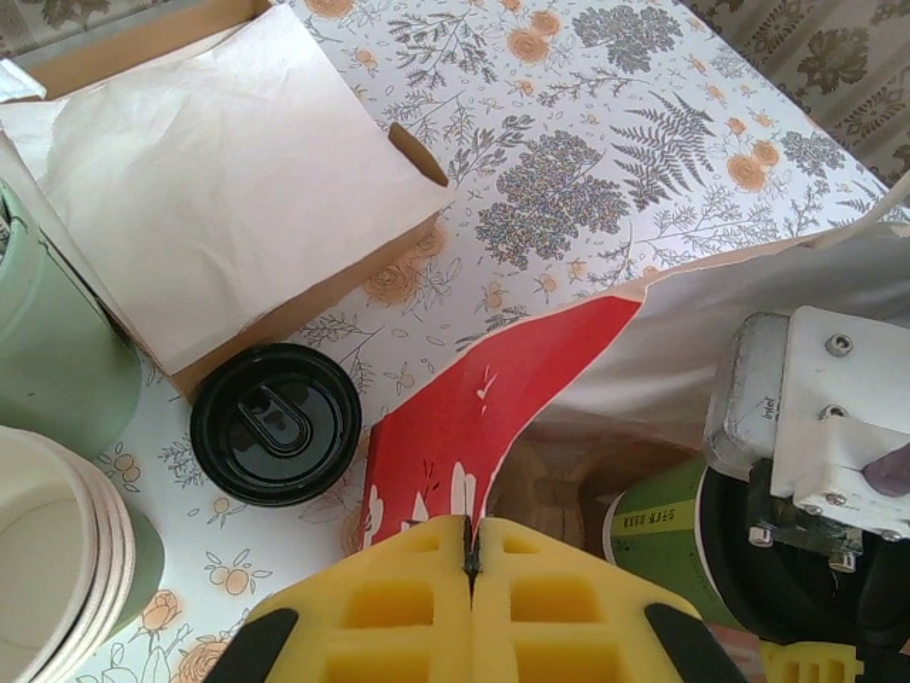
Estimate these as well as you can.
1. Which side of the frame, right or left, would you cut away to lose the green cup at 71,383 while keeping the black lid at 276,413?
left
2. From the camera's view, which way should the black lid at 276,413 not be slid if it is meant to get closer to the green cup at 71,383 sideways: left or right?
right
